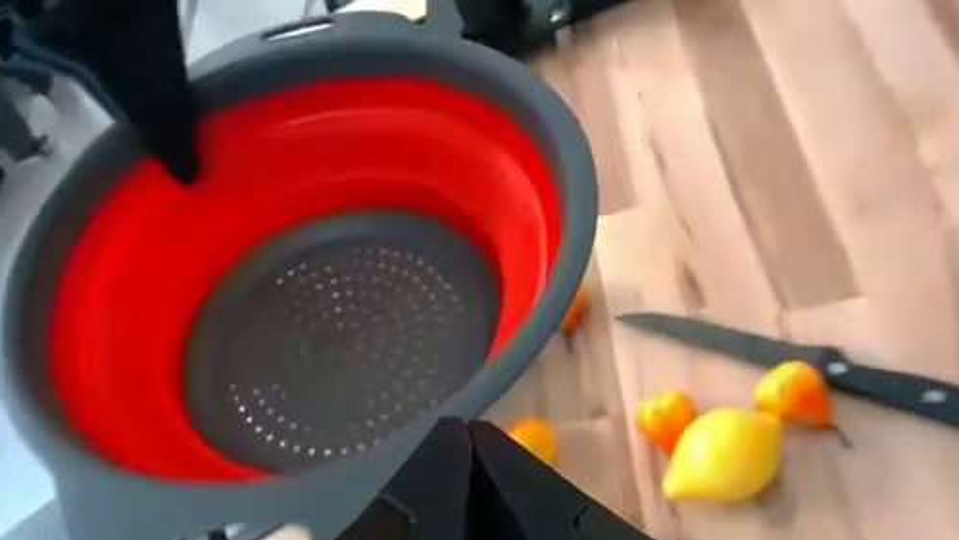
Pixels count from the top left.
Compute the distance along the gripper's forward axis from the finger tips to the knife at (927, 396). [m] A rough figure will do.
approximately 0.17 m
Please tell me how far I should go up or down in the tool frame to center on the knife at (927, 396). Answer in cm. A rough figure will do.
6 cm down
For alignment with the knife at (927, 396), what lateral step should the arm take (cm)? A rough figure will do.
23 cm to the right
